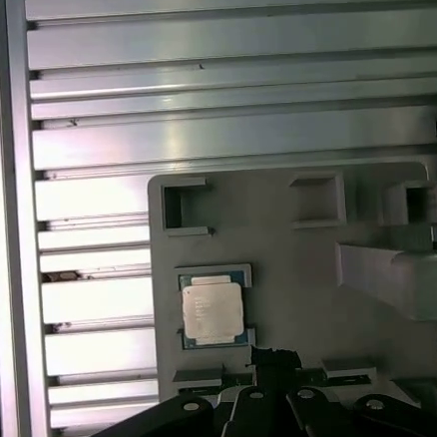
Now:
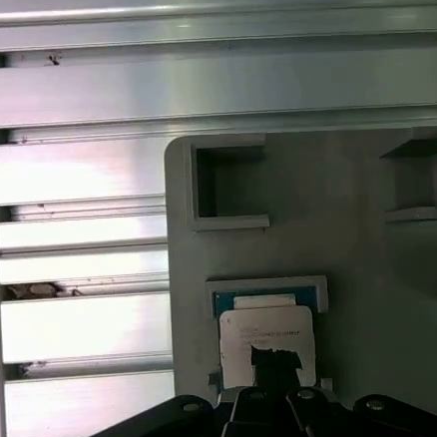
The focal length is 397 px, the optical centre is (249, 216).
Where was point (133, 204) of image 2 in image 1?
[126, 218]
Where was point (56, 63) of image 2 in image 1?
[75, 124]
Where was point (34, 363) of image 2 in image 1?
[63, 324]
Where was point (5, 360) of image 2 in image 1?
[45, 321]
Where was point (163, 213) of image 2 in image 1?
[146, 224]
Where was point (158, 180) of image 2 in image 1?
[143, 202]
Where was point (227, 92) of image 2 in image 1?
[188, 143]
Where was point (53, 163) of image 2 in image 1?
[74, 192]
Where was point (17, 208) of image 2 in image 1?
[51, 221]
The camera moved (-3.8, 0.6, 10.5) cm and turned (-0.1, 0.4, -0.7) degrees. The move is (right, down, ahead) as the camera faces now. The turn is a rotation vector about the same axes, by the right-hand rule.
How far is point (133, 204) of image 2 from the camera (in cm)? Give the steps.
Match in image 1: (126, 218)
Lens distortion: small
Corrected for the turn = (126, 218) rotated by (0.1, -0.4, 0.7) degrees = (123, 216)
Shift in y = 216 - 204 = 12 px
Pixels from centre = 216 - 216 = 0 px
Depth = (focal length * move down - pixels from centre * move ahead) / shift = (397 * 0.6 - 0 * 10.5) / 12 = (238.2 - 0) / 12 = 238.2 / 12 = 19.8 cm
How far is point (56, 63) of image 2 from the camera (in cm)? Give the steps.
Match in image 1: (75, 124)
Lens distortion: small
Corrected for the turn = (75, 124) rotated by (0.1, -0.4, 0.7) degrees = (73, 121)
Shift in y = 121 - 63 = 58 px
Pixels from centre = 121 - 216 = -95 px
Depth = (focal length * move down - pixels from centre * move ahead) / shift = (397 * 0.6 - (-95) * 10.5) / 58 = (238.2 - (-997.5)) / 58 = 1235.7 / 58 = 21.3 cm
